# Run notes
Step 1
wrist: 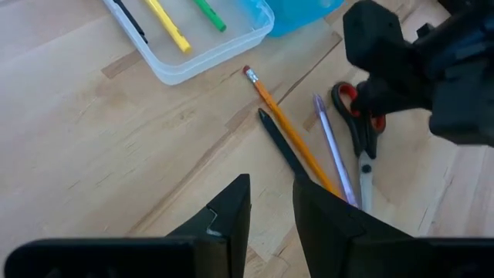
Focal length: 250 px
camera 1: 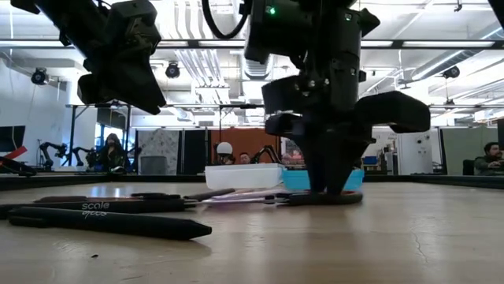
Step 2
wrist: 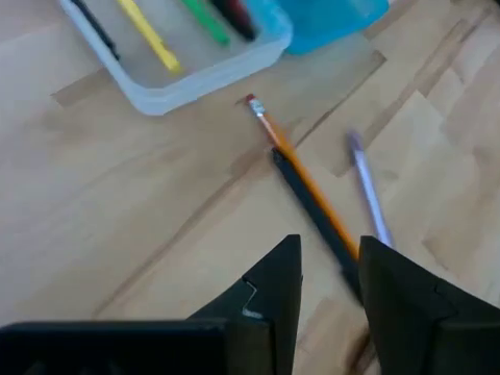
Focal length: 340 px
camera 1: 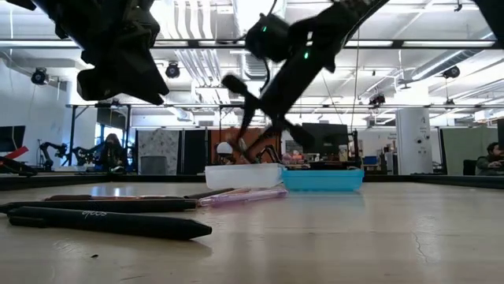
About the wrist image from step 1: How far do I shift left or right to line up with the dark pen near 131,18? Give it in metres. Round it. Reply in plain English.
0.13 meters to the left, approximately.
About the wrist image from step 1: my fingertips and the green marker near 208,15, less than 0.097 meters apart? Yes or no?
no
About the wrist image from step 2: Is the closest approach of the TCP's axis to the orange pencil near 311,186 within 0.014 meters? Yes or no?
no
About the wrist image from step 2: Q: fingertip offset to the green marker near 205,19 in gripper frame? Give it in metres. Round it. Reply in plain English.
Looks like 0.09 meters to the left, 0.09 meters up and 0.21 meters forward.
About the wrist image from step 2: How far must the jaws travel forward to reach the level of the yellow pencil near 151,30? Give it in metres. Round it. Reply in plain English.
0.18 meters ahead.
